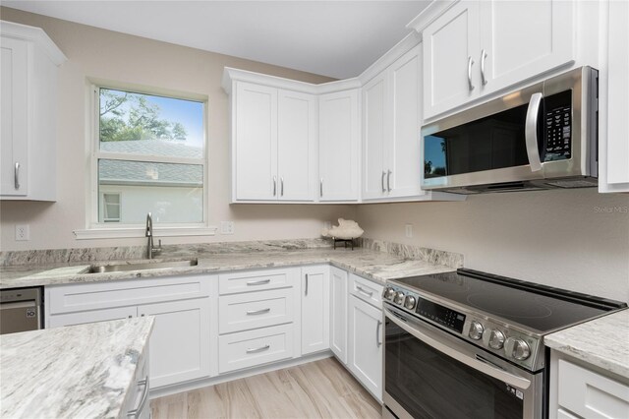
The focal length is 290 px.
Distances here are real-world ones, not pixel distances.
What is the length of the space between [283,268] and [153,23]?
2.17 meters

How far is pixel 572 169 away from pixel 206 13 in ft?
7.97

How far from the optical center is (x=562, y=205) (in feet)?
4.72

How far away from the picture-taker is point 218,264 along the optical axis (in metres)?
2.20

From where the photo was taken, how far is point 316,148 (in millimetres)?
2740

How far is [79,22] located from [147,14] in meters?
0.62

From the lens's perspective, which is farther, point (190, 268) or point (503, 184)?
point (190, 268)

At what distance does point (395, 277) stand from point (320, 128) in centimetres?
158

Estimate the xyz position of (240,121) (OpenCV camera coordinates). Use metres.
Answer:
(-0.63, -0.74, 2.46)

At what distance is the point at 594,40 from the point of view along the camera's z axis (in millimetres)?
1030

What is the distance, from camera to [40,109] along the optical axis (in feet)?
6.61

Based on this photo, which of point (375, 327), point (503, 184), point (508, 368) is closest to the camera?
point (508, 368)

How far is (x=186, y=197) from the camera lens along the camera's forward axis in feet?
8.91

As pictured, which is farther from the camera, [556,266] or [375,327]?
[375,327]

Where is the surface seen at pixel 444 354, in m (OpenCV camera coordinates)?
(0.58, 0.64, 1.29)

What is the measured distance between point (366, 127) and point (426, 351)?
1768 millimetres

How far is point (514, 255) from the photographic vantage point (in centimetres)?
166

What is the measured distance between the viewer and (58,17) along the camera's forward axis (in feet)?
7.32

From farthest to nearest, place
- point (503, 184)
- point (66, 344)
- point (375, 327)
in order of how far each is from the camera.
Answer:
point (375, 327), point (503, 184), point (66, 344)

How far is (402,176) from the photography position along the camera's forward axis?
2.03m

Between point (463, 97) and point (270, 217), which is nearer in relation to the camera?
point (463, 97)

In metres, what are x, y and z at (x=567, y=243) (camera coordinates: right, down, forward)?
(1.24, 0.17, 1.42)

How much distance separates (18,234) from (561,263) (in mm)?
3442
